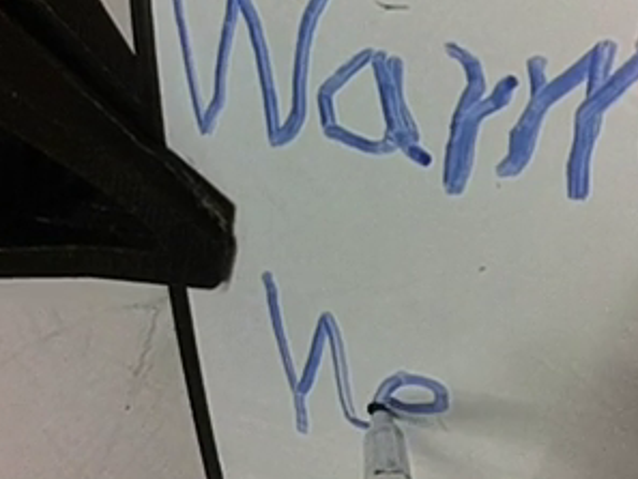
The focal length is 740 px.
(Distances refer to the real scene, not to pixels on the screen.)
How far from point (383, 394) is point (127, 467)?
176mm

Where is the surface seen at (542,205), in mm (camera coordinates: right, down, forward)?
(35, -5, 113)

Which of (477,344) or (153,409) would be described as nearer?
(477,344)

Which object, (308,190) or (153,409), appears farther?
(153,409)

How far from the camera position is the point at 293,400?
0.169 m

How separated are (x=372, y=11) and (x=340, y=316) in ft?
0.203

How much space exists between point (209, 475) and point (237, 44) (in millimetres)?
126

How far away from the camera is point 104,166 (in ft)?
0.496

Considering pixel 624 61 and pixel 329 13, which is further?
pixel 329 13

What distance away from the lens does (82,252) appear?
0.536ft

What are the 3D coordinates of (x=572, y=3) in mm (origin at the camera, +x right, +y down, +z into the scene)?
(36, -34, 97)

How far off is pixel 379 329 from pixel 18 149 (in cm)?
9.5

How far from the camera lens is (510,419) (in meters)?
0.136

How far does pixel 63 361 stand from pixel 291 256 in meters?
0.224

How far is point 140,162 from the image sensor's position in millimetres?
152

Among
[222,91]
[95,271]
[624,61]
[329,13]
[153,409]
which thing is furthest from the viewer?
[153,409]

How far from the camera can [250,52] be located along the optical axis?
0.439 ft

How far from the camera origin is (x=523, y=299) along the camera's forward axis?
0.123m

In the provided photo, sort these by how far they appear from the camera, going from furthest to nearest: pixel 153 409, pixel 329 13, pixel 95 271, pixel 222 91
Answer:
pixel 153 409 → pixel 95 271 → pixel 222 91 → pixel 329 13

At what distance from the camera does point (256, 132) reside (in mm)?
141

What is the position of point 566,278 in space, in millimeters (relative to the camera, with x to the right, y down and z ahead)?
(40, 7, 117)

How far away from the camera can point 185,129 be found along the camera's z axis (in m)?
0.152

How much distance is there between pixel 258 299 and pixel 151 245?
0.087ft
